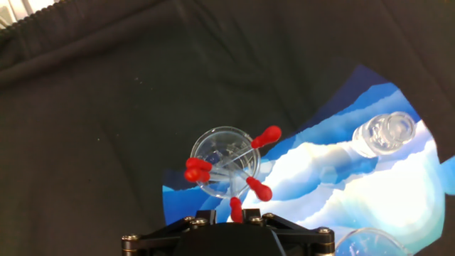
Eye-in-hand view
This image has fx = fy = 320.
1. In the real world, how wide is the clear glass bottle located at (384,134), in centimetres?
4.6 cm
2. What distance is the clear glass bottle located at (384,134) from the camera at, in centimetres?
36.7 cm
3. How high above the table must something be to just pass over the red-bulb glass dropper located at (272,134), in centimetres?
12.2 cm
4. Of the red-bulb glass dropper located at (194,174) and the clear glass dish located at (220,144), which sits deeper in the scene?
the clear glass dish
